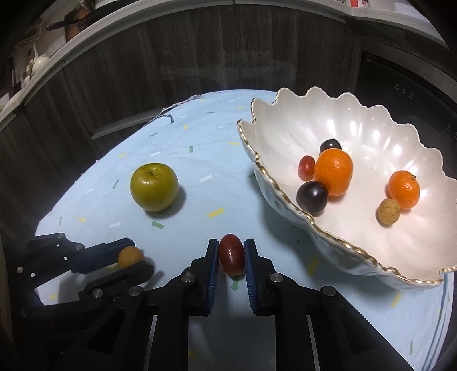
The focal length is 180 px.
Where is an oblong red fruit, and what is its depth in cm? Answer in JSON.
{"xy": [231, 253], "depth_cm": 11.5}
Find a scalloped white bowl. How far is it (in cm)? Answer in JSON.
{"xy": [285, 200], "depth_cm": 8.7}
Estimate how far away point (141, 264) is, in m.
0.104
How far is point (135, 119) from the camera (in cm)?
49.5
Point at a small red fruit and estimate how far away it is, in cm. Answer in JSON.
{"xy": [306, 166], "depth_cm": 16.4}
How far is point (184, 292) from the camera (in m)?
0.068
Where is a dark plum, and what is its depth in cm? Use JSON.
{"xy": [312, 197], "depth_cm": 13.3}
